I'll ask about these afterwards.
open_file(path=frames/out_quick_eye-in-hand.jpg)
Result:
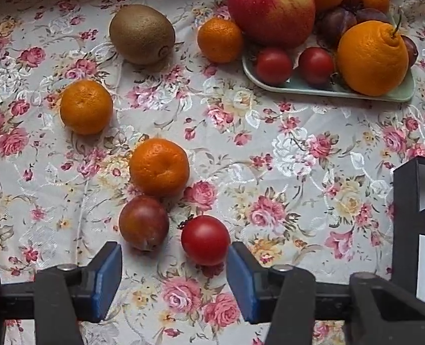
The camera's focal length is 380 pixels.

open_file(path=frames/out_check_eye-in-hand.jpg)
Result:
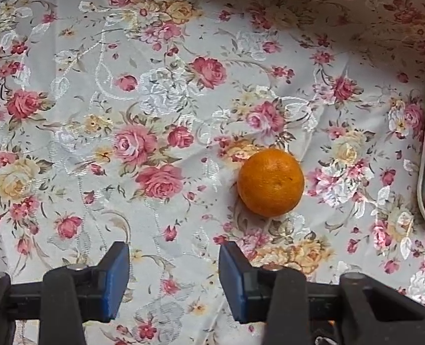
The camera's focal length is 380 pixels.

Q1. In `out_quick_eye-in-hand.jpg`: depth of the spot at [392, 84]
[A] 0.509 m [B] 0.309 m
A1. [B]

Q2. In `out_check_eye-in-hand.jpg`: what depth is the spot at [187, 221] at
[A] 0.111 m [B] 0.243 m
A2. [B]

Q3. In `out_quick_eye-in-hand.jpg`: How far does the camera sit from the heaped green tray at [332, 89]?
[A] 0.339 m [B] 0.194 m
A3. [A]

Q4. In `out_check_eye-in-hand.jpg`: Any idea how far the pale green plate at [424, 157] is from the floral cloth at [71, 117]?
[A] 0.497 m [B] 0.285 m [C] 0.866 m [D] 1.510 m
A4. [B]

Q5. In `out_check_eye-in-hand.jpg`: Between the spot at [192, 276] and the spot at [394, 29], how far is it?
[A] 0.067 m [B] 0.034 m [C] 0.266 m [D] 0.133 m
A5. [C]

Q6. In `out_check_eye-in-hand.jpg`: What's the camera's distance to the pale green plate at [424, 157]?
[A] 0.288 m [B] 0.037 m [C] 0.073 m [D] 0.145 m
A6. [A]

